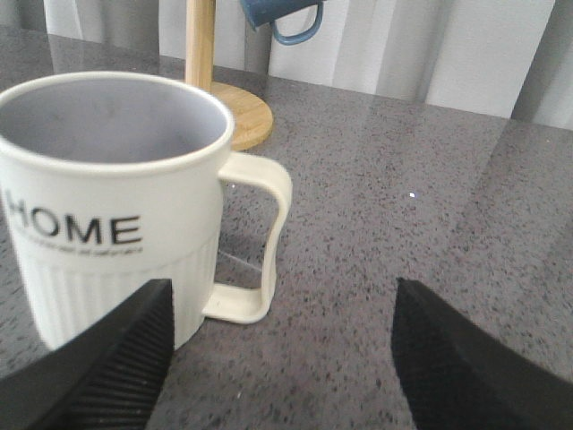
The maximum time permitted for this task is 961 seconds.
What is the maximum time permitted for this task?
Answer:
961 seconds
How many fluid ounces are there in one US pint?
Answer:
There are 16 US fluid ounces in one US pint.
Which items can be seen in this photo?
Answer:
The photo shows a light-coloured mug, part of a blue mug, a wooden stand, a dark speckled surface, a pale backdrop and two dark gripper fingers.
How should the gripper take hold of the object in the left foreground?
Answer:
It should close gently around the handle or the rim and keep the object upright in case there is liquid inside.
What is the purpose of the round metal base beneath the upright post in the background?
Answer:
The round base appears to be made of wood rather than metal, and it seems to support the post.
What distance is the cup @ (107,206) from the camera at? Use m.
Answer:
The camera is 0.134 m from the cup @ (107,206).
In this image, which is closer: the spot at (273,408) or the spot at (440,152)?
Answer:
The spot at (273,408) is closer to the camera.
